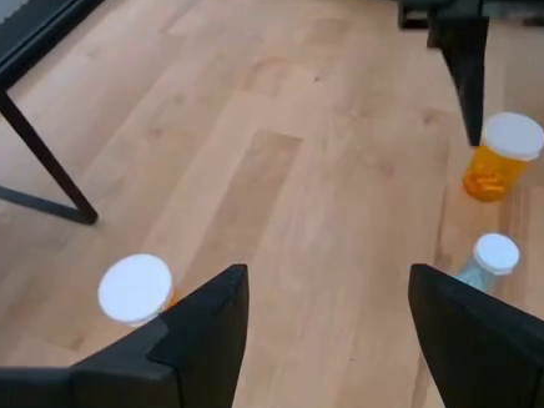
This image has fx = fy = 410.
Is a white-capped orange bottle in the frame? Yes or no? Yes
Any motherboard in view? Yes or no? No
